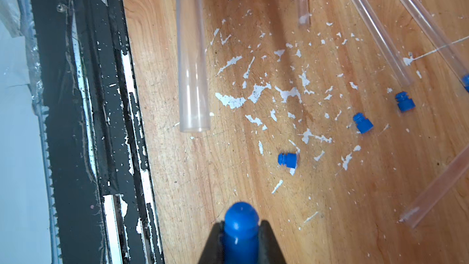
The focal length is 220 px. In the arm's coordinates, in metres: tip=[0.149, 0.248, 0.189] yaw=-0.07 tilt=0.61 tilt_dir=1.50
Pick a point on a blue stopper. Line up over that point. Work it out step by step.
Blue stopper: pixel (240, 240)
Where the gripper would land: (243, 233)
Gap right in the image ≈ 0.000 m
Gap up in the image ≈ 0.002 m
Image right, in the arm's axes = (cos(yaw), sin(yaw)) = (cos(-0.07), sin(-0.07)) = (0.998, -0.070)
Image up, in the arm's axes = (-sin(yaw), cos(yaw)) = (0.070, 0.998)
Move = gap right × image right + gap up × image up = 0.000 × (0.998, -0.070) + 0.002 × (0.070, 0.998) = (0.000, 0.002) m
Goal = tip + move = (0.149, 0.248) + (0.000, 0.002) = (0.149, 0.250) m
Length of the move = √(0.000² + 0.002²) = 0.002 m
Lined up to begin with (within 0.02 m)? 0.002 < 0.02, so yes
